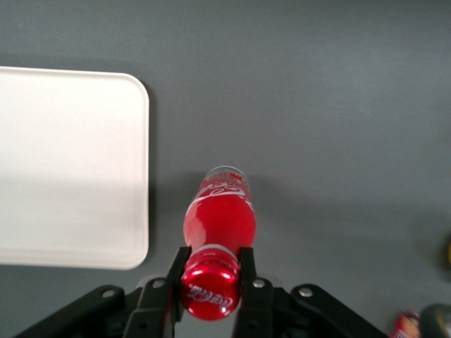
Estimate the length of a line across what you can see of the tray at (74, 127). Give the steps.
True span ≈ 25.9 cm
Opposite edges: (74, 71), (74, 266)
Span in pixels = 266 - 71 = 195 px
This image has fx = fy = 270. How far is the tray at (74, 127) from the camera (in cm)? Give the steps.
Distance = focal length * true span / span in pixels = 270 * 25.9 / 195 = 35.9 cm
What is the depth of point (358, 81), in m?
0.344
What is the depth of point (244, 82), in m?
0.343
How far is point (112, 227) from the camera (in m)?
0.365
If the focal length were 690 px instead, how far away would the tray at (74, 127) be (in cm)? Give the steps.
Distance = focal length * true span / span in pixels = 690 * 25.9 / 195 = 91.6 cm
